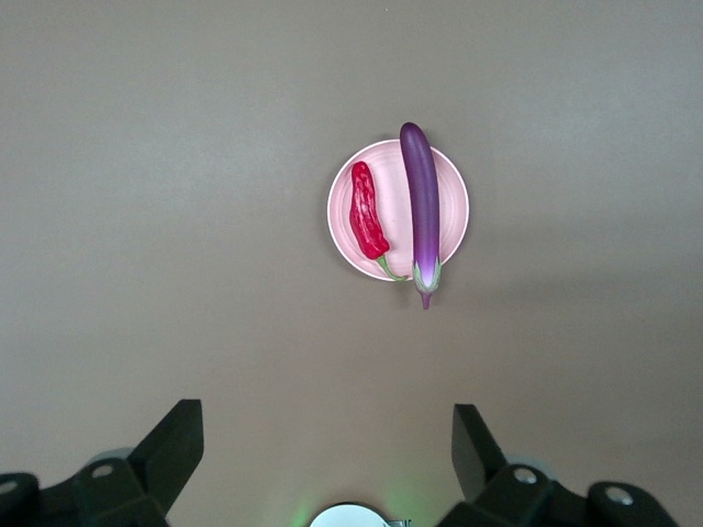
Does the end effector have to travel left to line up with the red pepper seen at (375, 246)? No.
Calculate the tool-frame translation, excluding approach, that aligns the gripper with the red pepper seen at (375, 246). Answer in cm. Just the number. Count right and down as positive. [3.8, -5.4]
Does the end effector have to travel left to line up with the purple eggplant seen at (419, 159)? No.
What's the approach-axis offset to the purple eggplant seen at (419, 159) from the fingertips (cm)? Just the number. 39.4
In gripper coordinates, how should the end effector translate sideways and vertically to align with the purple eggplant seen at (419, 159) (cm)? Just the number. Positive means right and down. [9.1, -16.7]
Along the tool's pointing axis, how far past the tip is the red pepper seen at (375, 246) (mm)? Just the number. 441
